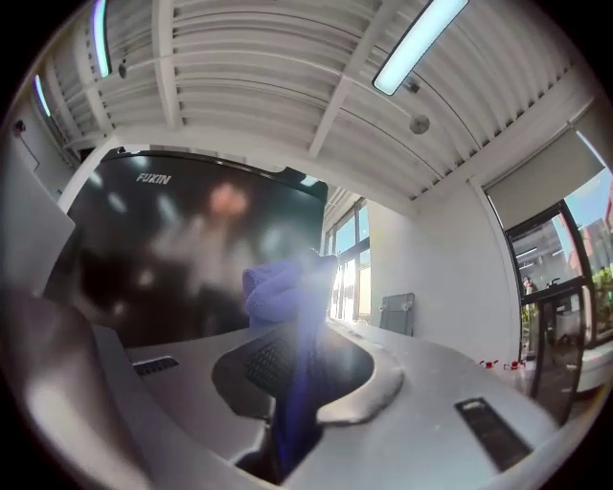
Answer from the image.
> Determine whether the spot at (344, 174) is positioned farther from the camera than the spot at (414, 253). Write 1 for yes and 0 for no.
0
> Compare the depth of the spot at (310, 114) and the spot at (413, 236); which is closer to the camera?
spot at (310, 114)
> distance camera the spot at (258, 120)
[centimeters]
135
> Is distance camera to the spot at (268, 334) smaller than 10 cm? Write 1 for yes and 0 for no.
1
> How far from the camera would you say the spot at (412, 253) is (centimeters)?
213
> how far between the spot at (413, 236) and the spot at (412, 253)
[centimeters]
28
